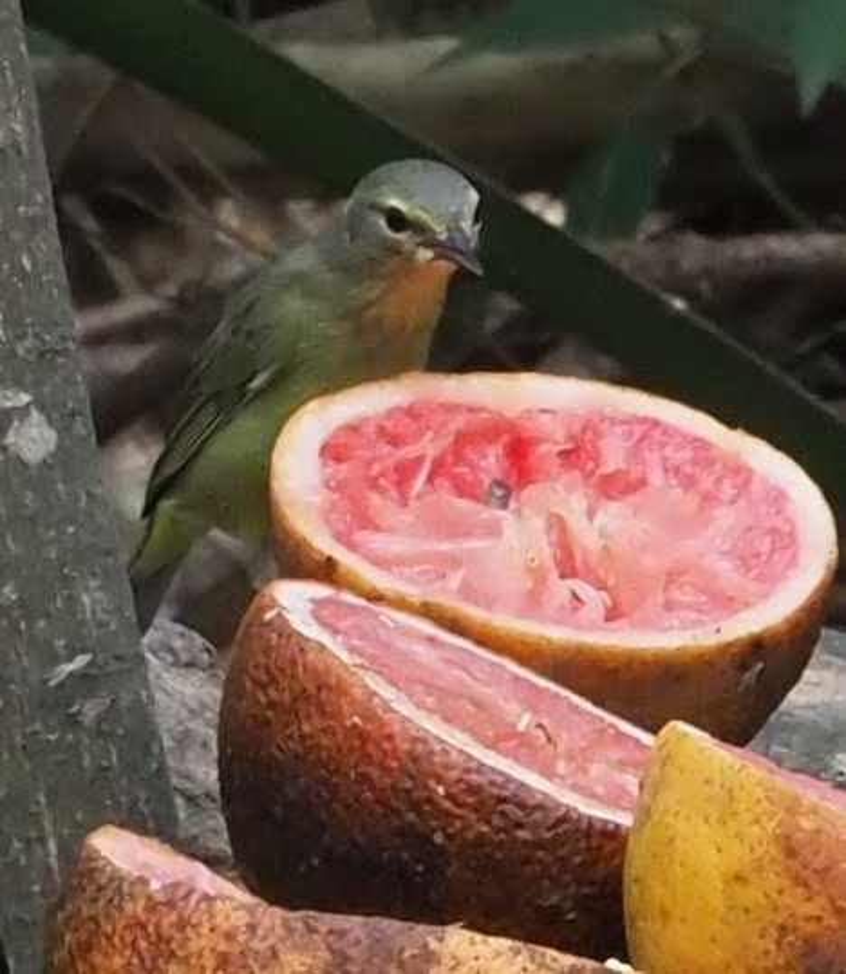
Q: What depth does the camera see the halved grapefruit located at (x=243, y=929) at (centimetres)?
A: about 64.3 centimetres
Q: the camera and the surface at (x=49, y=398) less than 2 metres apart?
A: yes
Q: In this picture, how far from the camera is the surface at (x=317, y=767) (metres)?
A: about 0.690 metres
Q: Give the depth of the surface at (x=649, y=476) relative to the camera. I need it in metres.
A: about 0.841 metres
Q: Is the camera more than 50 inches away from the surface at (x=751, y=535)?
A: no
